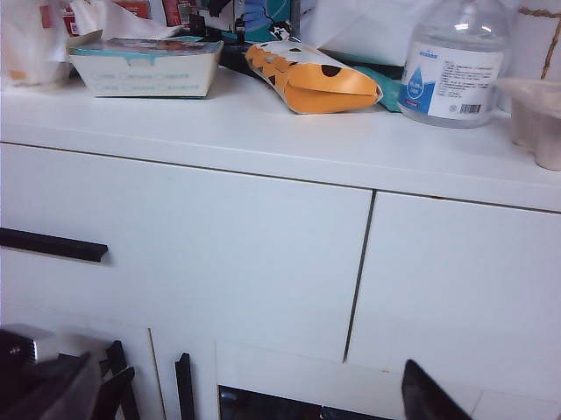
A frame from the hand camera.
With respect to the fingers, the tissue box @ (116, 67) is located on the left.
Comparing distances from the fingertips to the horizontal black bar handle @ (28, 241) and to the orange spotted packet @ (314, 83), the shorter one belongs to the orange spotted packet.
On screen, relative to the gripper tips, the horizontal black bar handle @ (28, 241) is higher.
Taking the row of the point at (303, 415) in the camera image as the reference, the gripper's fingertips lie above it.
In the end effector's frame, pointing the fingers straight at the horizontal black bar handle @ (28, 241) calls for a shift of 22.8 centimeters left and 13.2 centimeters down.
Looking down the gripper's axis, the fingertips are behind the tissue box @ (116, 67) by 31.0 centimeters.
